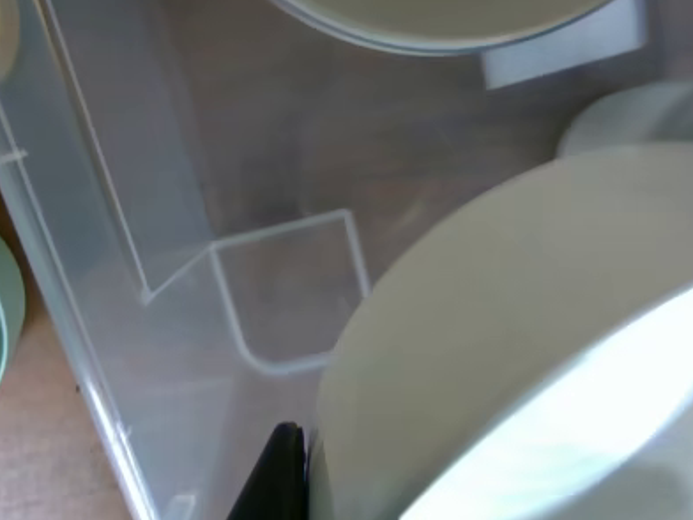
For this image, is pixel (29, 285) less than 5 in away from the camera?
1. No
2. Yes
1
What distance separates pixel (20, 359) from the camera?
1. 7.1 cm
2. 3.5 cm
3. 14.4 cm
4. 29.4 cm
4
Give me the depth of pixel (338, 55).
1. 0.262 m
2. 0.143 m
1
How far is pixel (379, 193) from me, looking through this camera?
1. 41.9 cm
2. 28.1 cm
2
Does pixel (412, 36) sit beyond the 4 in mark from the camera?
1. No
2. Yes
2
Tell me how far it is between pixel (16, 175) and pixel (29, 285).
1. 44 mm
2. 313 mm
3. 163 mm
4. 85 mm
3
